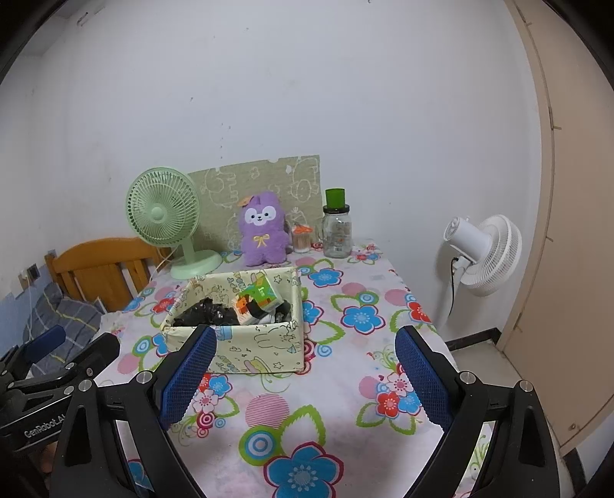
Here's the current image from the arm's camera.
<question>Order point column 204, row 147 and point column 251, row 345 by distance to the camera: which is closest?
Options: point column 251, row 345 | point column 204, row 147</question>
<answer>point column 251, row 345</answer>
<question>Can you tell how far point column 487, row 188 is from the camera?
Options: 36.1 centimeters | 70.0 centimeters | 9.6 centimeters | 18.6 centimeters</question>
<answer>70.0 centimeters</answer>
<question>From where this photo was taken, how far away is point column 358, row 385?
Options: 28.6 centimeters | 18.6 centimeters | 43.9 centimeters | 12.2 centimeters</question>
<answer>28.6 centimeters</answer>
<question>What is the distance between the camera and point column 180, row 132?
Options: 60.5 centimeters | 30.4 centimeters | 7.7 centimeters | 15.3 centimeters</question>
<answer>60.5 centimeters</answer>
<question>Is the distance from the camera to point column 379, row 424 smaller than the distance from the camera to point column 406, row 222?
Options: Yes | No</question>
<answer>Yes</answer>
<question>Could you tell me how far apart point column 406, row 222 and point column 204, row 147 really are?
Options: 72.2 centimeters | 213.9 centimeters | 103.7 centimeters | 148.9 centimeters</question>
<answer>72.2 centimeters</answer>
